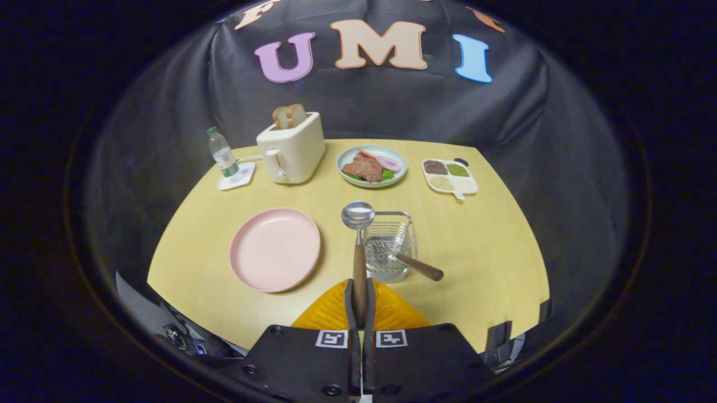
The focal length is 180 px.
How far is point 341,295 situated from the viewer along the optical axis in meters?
0.114

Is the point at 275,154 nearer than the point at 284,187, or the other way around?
the point at 275,154

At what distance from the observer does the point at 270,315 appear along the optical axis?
254mm

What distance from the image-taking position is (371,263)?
0.325 m

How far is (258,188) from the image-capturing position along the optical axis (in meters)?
0.503

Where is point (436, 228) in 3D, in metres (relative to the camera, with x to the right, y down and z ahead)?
(0.169, 0.051, 0.394)

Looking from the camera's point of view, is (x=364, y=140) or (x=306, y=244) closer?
(x=306, y=244)

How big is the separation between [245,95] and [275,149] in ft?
1.990

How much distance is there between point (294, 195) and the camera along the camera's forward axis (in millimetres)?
481

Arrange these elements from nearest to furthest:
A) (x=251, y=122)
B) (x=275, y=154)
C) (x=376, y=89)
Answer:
(x=275, y=154), (x=376, y=89), (x=251, y=122)

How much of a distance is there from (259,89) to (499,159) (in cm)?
123.4

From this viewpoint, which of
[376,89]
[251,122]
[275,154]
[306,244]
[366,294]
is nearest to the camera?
[366,294]

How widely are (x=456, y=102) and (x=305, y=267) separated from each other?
0.848 meters

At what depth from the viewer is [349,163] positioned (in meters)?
0.532

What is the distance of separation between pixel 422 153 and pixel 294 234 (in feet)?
1.804

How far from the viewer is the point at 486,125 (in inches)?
23.47

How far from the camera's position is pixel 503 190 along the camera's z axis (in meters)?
0.487

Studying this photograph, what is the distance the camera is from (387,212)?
0.291 metres

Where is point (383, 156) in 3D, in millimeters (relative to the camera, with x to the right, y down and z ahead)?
(70, -199, 582)

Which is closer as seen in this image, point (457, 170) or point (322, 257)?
point (322, 257)

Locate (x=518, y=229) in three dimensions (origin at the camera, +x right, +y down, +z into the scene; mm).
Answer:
(435, 66, 369)

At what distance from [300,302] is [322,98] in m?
0.821

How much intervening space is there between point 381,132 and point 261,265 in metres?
0.744
